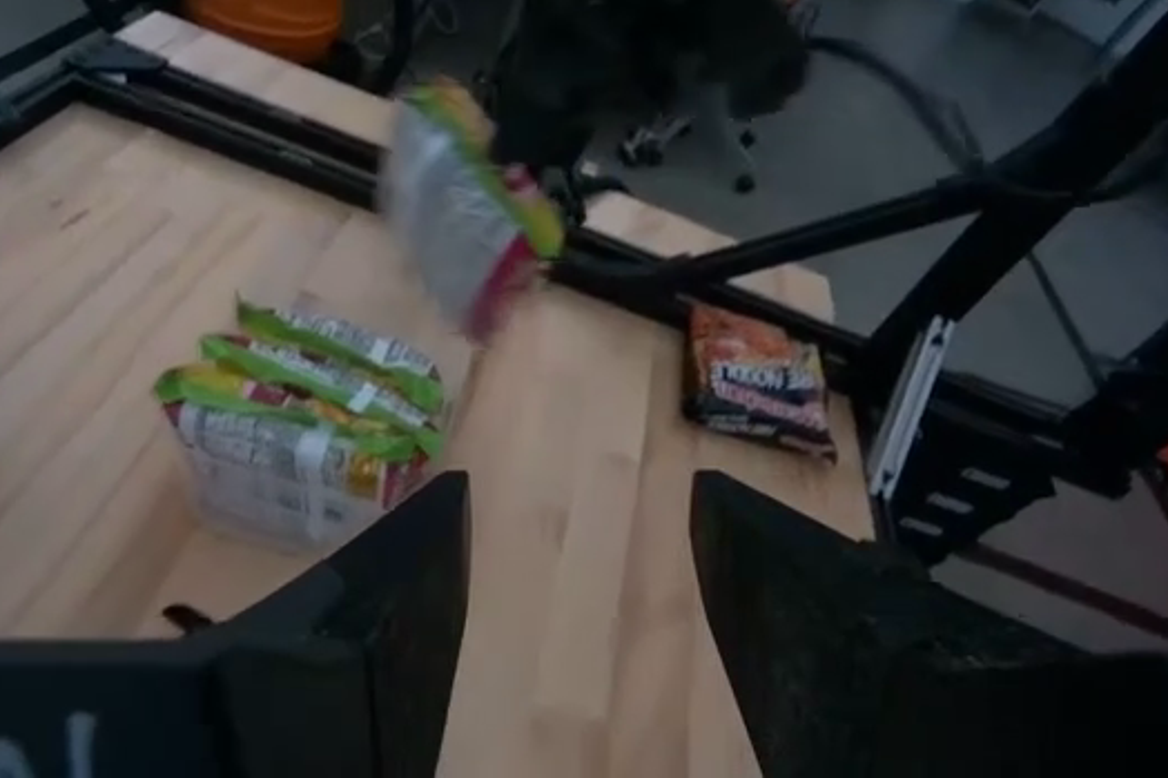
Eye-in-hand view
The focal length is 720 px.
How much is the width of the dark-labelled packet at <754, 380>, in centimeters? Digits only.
12.1
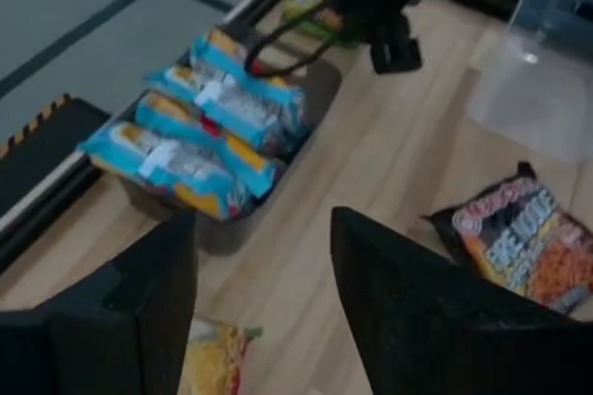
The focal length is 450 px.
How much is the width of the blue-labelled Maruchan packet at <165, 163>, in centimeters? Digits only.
3.8
